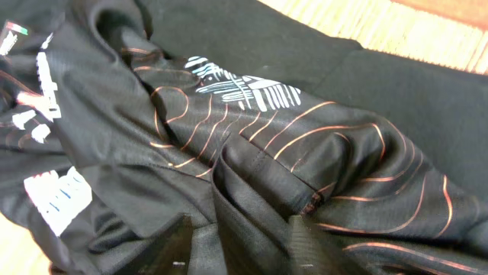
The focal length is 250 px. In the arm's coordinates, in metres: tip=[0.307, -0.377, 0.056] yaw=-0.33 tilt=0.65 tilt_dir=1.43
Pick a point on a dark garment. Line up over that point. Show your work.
Dark garment: at (253, 179)
Where the gripper would land: (246, 222)
Gap right in the picture ≈ 0.003 m
Gap up in the picture ≈ 0.020 m
Picture right, in the arm's axes = (cos(yaw), sin(yaw)) = (cos(-0.33), sin(-0.33)) = (0.946, -0.324)
Picture up, in the arm's axes = (-sin(yaw), cos(yaw)) = (0.324, 0.946)
Move = gap right × picture right + gap up × picture up = 0.003 × (0.946, -0.324) + 0.020 × (0.324, 0.946) = (0.009, 0.018) m
Target = tip + move = (0.307, -0.377) + (0.009, 0.018) = (0.316, -0.359) m
Length of the move = √(0.009² + 0.018²) = 0.02012 m
Lined up before moving (within 0.02 m)? 0.02012 ≥ 0.02, so no
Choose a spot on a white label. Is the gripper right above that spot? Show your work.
White label: at (59, 195)
Where the gripper would land: (246, 222)
Gap right in the picture ≈ -0.122 m
Gap up in the picture ≈ 0.010 m
Picture right, in the arm's axes = (cos(yaw), sin(yaw)) = (cos(-0.33), sin(-0.33)) = (0.946, -0.324)
Picture up, in the arm's axes = (-sin(yaw), cos(yaw)) = (0.324, 0.946)
Move = gap right × picture right + gap up × picture up = -0.122 × (0.946, -0.324) + 0.010 × (0.324, 0.946) = (-0.112, 0.049) m
Target = tip + move = (0.307, -0.377) + (-0.112, 0.049) = (0.195, -0.328) m
Length of the move = √((-0.112)² + 0.049²) = 0.122 m
Lined up (within 0.02 m)? 0.122 ≥ 0.02, so no
